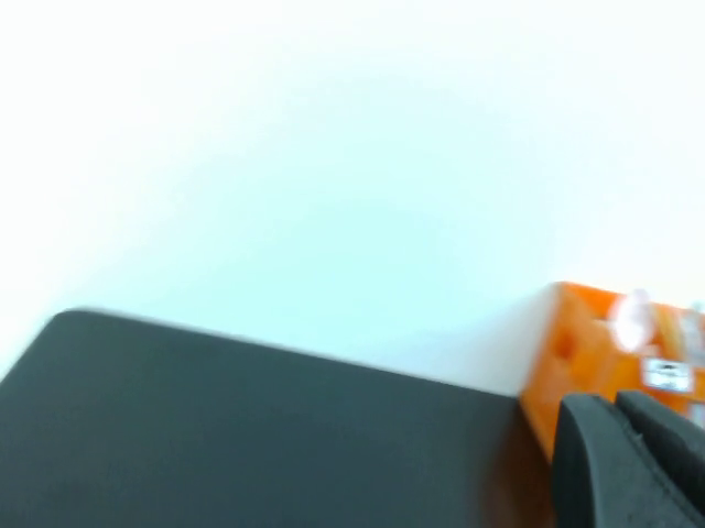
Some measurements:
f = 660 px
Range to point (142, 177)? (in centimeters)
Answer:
57.5
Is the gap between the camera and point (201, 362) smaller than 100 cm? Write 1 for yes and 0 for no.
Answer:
1
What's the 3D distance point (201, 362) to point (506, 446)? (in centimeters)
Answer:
28.1
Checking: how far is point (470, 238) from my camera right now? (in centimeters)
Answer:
61.5
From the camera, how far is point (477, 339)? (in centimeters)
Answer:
65.8
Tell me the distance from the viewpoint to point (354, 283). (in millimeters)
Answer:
630
